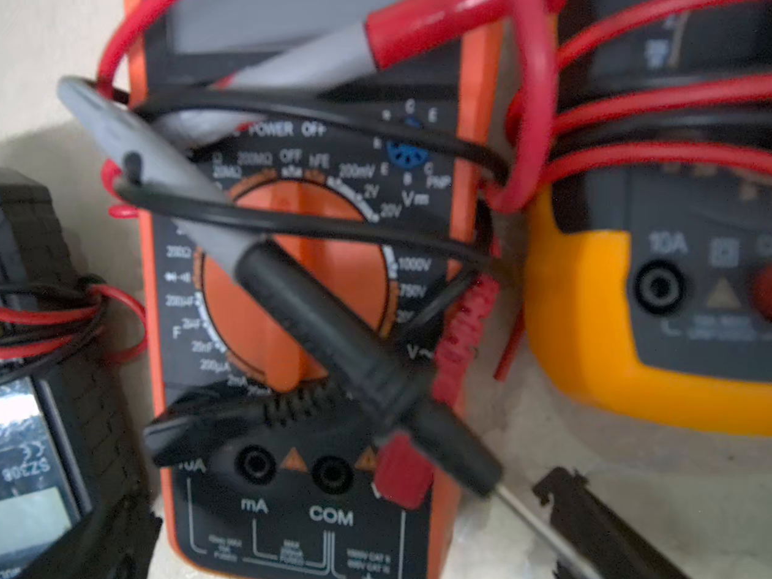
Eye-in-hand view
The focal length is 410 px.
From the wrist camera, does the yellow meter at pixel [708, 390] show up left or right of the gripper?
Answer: Right
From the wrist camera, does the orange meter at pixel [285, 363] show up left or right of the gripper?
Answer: Left
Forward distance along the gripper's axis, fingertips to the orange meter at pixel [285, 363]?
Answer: ~0.008 m
